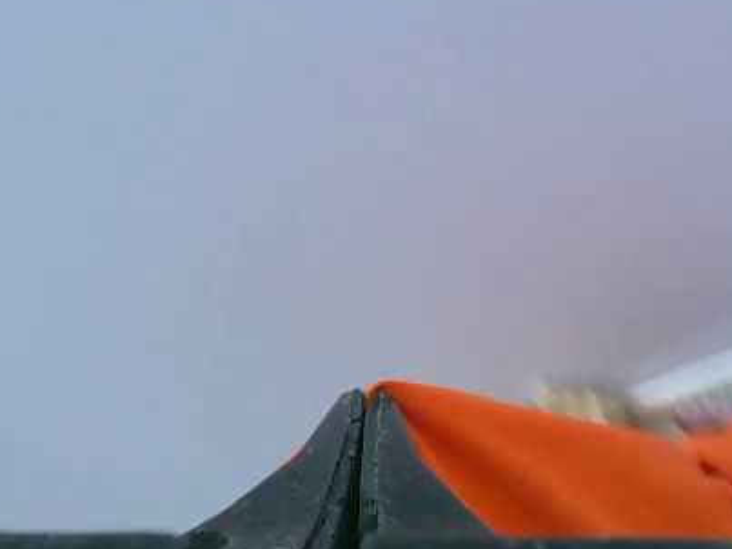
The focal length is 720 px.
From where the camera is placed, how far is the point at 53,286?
1.321ft

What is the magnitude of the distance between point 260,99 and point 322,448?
0.271 meters

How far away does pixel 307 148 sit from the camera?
0.371 m

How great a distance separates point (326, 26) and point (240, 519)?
290 mm

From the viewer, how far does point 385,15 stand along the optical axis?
335 millimetres

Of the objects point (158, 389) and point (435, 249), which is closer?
point (435, 249)

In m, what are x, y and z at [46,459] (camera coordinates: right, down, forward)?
(-0.221, 0.127, 0.492)

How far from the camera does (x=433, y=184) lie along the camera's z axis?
39.6cm

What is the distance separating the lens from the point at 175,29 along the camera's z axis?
1.071 feet

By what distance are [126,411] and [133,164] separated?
18.7cm

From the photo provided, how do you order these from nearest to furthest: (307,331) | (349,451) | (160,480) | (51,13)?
1. (349,451)
2. (51,13)
3. (307,331)
4. (160,480)

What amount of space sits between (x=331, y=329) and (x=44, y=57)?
219 millimetres

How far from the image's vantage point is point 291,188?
0.384 meters

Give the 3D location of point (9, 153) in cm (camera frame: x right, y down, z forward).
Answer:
(-17.1, -5.8, 35.2)

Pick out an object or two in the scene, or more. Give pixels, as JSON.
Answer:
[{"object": "orange cloth", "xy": [598, 471]}]

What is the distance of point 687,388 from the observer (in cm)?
54.1

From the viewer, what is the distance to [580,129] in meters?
0.386

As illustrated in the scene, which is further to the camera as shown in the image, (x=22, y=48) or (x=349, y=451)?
(x=22, y=48)
